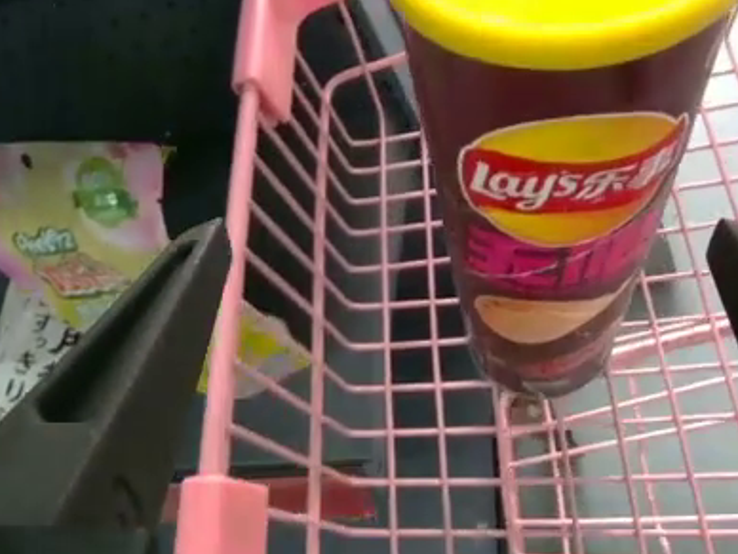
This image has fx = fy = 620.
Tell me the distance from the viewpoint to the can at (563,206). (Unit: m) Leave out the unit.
0.144
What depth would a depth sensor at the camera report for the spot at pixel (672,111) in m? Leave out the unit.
0.119
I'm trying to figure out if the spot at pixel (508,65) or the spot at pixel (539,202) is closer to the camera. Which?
spot at pixel (508,65)
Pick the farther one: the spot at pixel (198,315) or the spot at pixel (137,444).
spot at pixel (198,315)
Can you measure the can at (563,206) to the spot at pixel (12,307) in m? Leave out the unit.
0.499
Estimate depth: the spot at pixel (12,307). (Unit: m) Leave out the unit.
0.518
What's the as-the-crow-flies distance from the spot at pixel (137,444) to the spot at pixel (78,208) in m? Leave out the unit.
0.258
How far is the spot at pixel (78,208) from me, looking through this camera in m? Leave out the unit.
0.313
